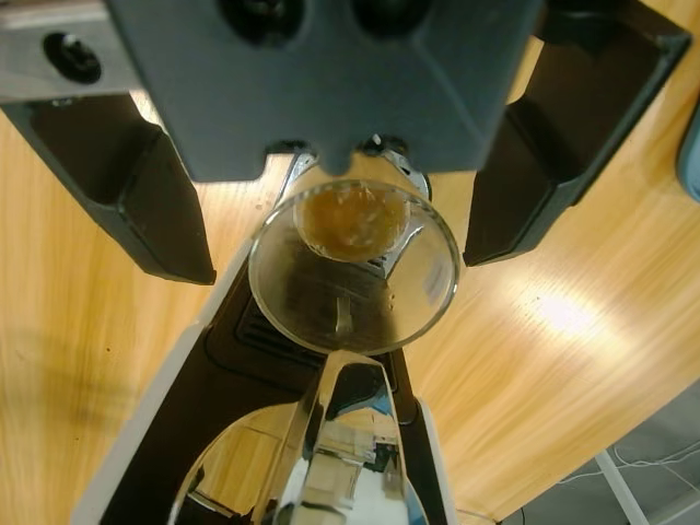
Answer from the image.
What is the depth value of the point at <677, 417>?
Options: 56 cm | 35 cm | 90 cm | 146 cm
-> 146 cm
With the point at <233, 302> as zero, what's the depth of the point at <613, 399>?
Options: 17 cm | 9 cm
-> 17 cm
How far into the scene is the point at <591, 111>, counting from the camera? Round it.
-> 6 cm.
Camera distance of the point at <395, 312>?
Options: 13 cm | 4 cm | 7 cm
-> 13 cm
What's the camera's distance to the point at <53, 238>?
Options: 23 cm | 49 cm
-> 23 cm
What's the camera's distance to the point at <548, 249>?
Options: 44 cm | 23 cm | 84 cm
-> 23 cm
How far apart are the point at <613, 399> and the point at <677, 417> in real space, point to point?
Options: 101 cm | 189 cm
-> 189 cm
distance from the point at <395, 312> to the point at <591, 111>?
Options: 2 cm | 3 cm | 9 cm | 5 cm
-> 9 cm
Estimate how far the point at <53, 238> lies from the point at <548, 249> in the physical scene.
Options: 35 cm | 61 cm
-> 35 cm
